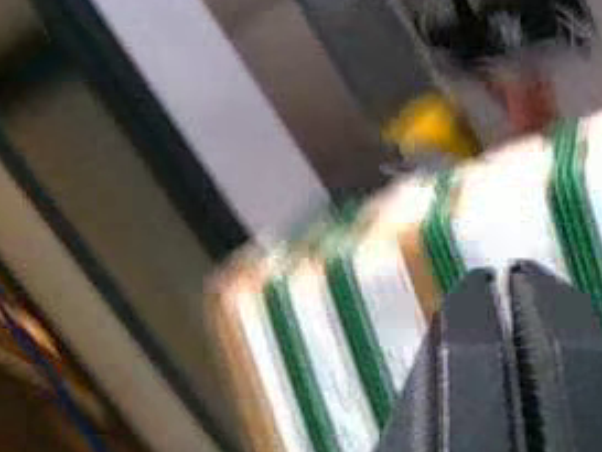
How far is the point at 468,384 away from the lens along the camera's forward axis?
0.260ft

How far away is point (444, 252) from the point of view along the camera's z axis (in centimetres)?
36.5

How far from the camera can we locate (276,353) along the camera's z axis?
416mm

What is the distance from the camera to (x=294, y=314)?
410 mm

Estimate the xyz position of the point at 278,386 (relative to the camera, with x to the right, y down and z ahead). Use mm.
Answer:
(-9, 72, 416)

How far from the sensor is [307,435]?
41.0cm

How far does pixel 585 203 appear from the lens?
32.5 centimetres

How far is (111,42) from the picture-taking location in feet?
3.774

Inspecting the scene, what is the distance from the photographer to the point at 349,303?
39.1 centimetres

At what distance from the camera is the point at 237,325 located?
1.409 feet
